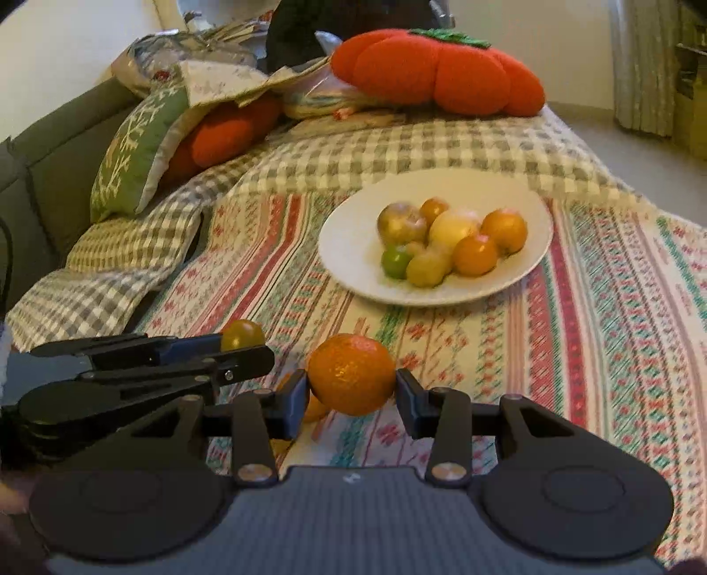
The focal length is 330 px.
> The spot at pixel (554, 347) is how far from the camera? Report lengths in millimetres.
Around 194 millimetres.
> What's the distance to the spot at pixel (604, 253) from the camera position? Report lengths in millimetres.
Maybe 236 millimetres.
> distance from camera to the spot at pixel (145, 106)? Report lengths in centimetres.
That's 42.0 centimetres.
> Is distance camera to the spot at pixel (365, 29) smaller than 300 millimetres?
no
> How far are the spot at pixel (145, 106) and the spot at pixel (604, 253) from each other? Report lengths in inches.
My estimate is 27.3 inches.
